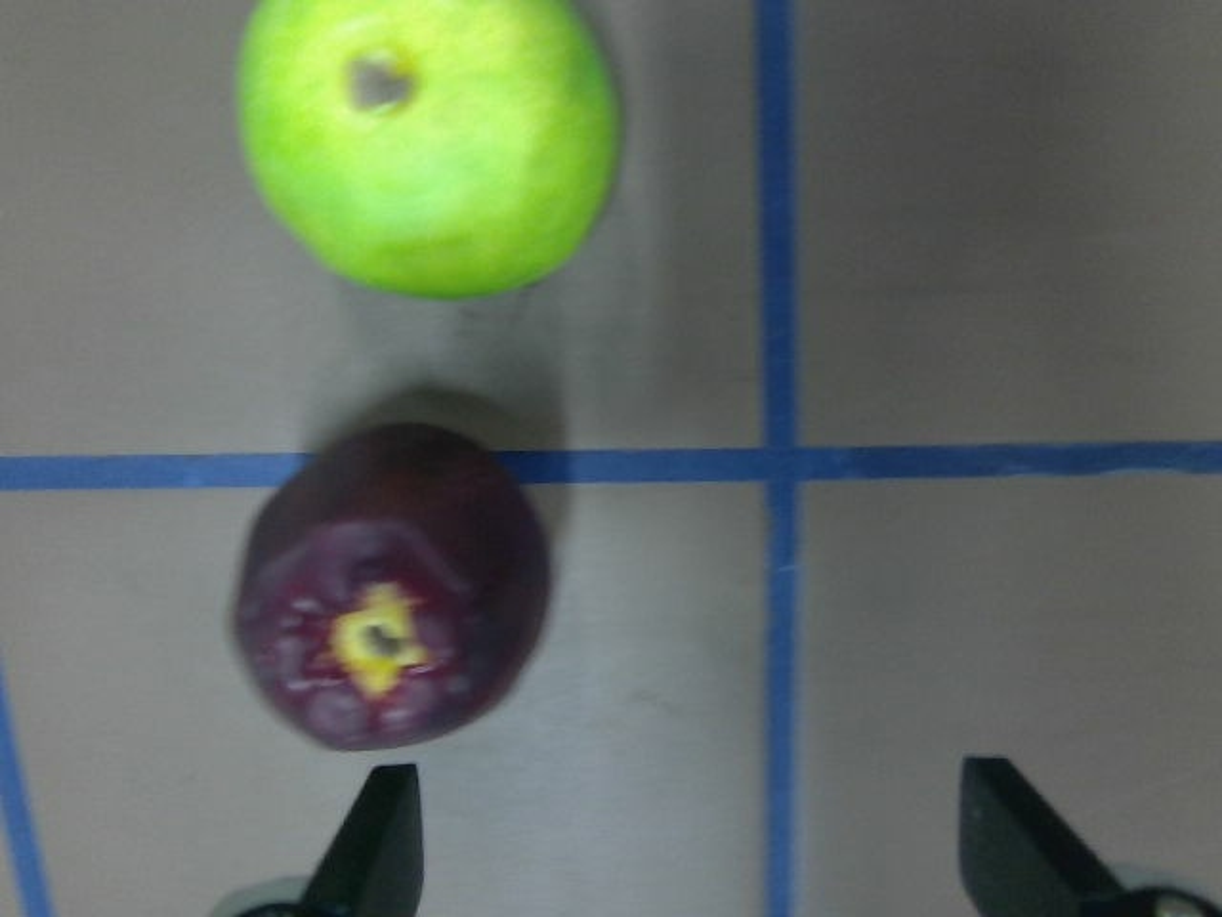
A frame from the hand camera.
How much is the width of the purple apple at [388, 619]?
[A] 46 mm
[B] 117 mm
[C] 73 mm
[D] 187 mm
Answer: C
